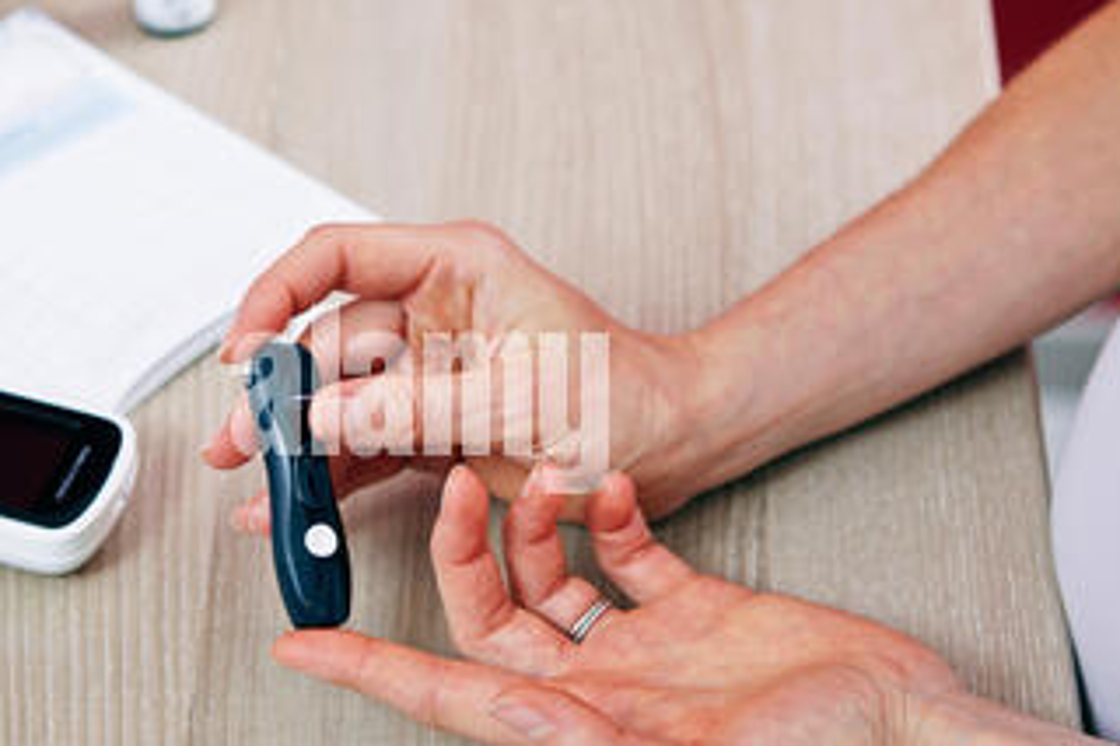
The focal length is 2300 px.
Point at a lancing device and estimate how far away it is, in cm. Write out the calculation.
Position in the image: (299, 488)
Edge pixels: (274, 344), (323, 625)
Size in pixels = √((323 − 274)² + (625 − 344)²) = 285 px
Physical size ≈ 8.6 cm
Depth = focal length × physical size ÷ size in pixels = 2300 × 8.6 ÷ 285 = 69.4 cm
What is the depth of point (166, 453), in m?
0.765
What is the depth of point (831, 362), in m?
0.764
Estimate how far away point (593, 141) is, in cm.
85.5
